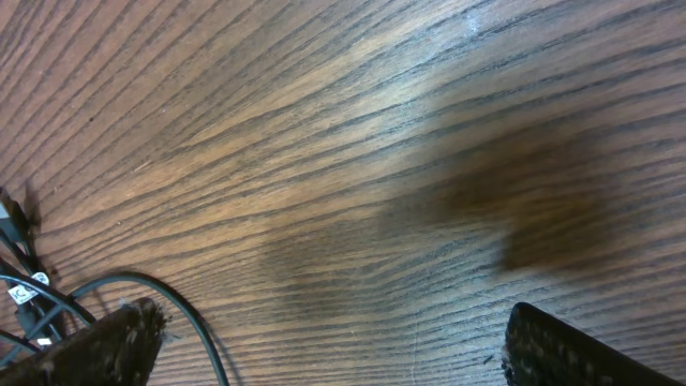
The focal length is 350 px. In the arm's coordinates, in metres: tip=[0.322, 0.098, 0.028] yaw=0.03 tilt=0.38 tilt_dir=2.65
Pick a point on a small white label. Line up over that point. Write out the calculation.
Small white label: at (23, 294)
Going straight down, the gripper lands at: (373, 261)
Gap right in the picture ≈ -0.212 m
Gap up in the picture ≈ -0.054 m
Picture right, in the arm's axes = (cos(yaw), sin(yaw)) = (cos(0.03), sin(0.03)) = (1.000, 0.030)
Picture up, in the arm's axes = (-sin(yaw), cos(yaw)) = (-0.030, 1.000)
Move = gap right * picture right + gap up * picture up = -0.212 * (1.000, 0.030) + (-0.054) * (-0.030, 1.000) = (-0.210, -0.060) m
Goal = tip + move = (0.322, 0.098) + (-0.210, -0.060) = (0.112, 0.038) m
Length of the move = sqrt((-0.210)^2 + (-0.060)^2) = 0.218 m
Lined up before moving (within 0.02 m)? 0.218 >= 0.02, so no
